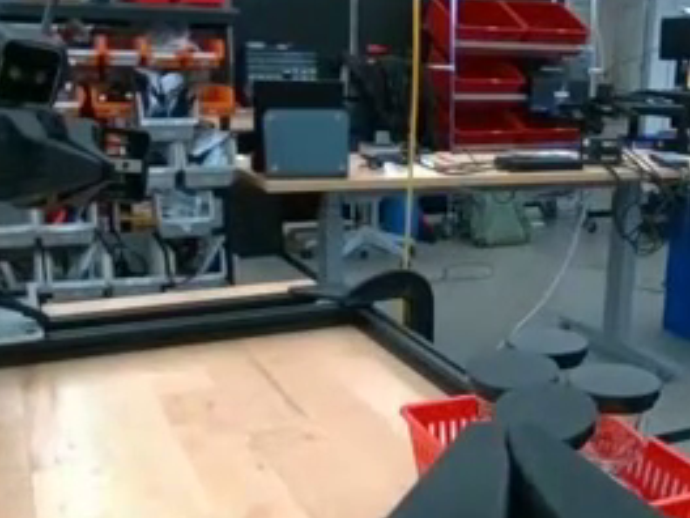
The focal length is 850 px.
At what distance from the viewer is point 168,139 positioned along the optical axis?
7.509 feet

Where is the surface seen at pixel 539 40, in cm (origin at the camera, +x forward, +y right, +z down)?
(429.6, 98.4, -109.2)

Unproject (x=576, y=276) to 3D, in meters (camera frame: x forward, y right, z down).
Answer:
(3.957, 1.094, 0.082)

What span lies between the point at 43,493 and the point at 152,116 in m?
1.859

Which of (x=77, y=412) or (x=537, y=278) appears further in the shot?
(x=537, y=278)

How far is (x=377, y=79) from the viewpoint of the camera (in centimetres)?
314.5

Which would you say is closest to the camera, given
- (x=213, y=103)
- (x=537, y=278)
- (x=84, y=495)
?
(x=84, y=495)

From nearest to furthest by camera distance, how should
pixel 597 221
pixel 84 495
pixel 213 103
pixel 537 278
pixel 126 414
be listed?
1. pixel 84 495
2. pixel 126 414
3. pixel 213 103
4. pixel 537 278
5. pixel 597 221

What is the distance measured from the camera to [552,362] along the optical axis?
0.420 m

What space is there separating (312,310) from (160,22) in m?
1.766

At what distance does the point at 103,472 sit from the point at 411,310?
1.292 ft

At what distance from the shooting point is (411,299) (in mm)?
854

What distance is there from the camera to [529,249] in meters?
4.494

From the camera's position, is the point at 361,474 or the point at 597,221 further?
the point at 597,221

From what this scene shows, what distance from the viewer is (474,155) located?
2844mm

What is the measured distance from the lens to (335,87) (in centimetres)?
234.3

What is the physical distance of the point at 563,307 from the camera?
11.338 ft

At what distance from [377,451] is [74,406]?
0.237 m

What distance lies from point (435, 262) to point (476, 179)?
175.6cm

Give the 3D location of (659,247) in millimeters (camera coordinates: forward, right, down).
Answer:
(3797, 1437, -53)

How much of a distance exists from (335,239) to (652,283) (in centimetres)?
171.4

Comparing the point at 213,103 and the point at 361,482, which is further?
the point at 213,103

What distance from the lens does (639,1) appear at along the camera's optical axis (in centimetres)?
502.5
